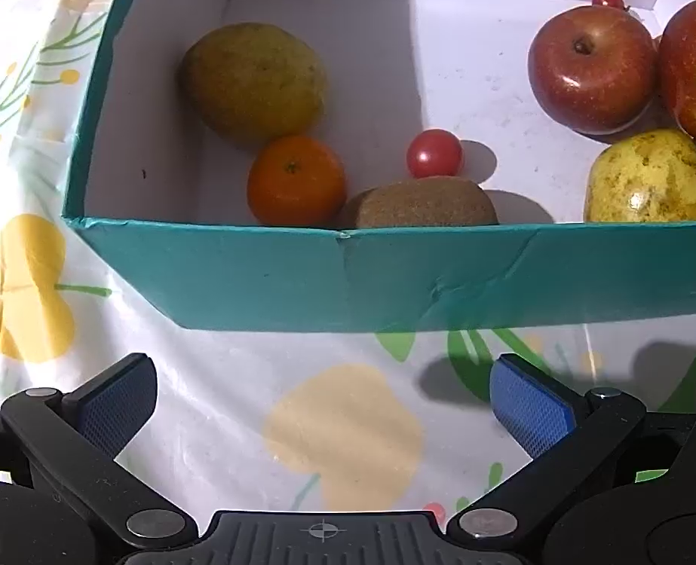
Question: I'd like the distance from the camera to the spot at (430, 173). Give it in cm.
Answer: 24.5

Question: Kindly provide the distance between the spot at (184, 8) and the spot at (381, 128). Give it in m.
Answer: 0.114

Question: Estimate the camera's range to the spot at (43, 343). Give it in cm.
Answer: 23.2

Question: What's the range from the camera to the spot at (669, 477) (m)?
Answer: 0.068

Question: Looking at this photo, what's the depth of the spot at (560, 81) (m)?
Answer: 0.232

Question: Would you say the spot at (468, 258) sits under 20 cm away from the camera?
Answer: yes

